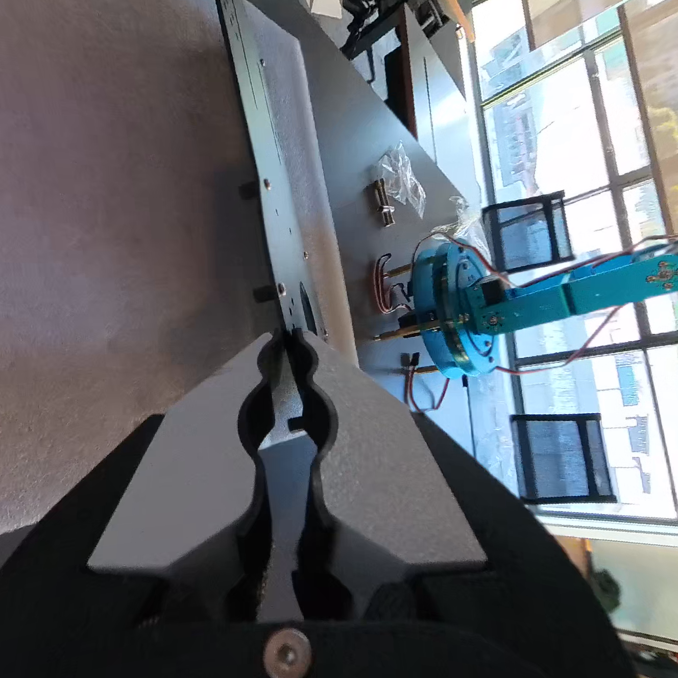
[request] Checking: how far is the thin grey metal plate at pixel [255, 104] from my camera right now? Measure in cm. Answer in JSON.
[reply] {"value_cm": 16.4}
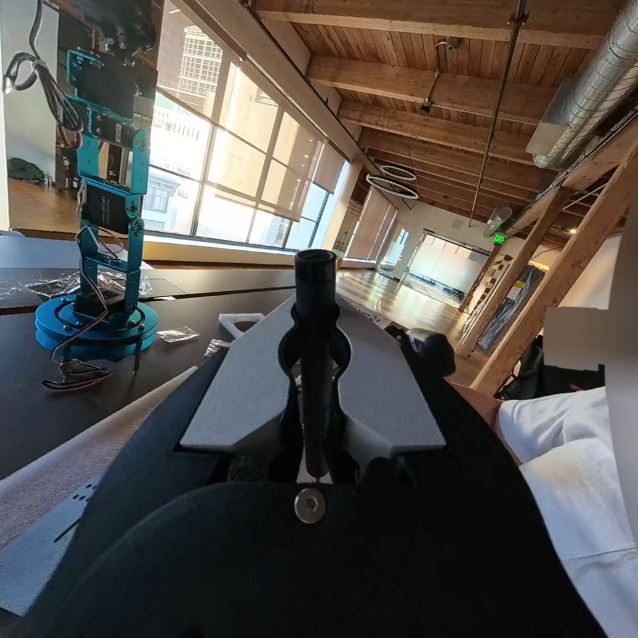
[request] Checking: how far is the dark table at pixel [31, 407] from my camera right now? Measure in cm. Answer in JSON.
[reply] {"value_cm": 28.2}
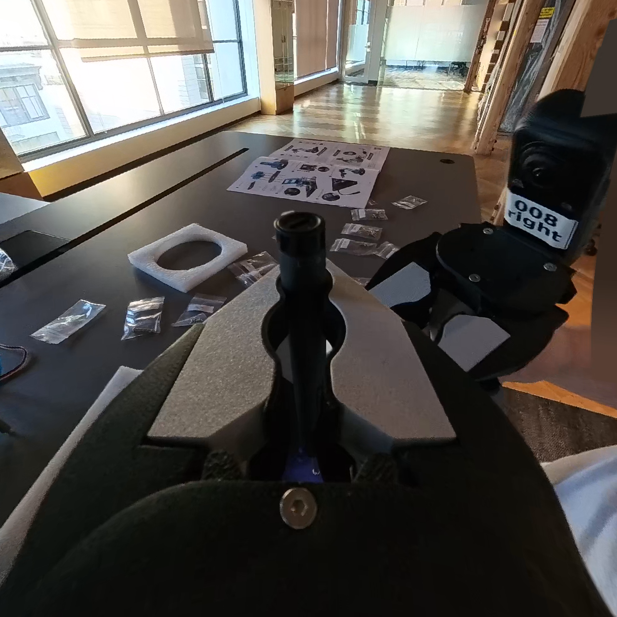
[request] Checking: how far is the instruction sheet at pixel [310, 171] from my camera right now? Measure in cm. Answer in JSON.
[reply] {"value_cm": 66.6}
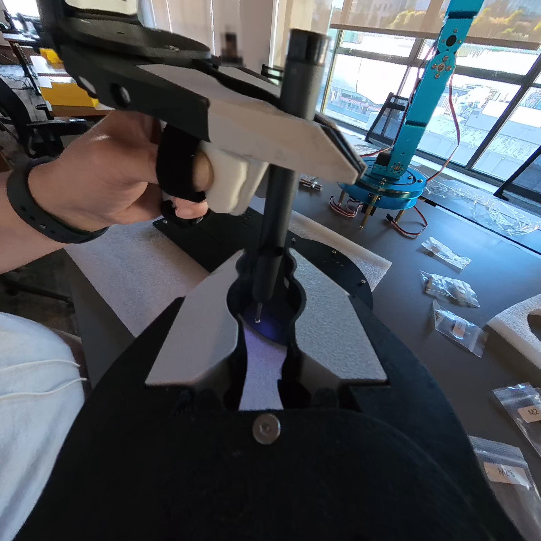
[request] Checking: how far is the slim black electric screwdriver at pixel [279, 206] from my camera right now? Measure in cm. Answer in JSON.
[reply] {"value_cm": 12.3}
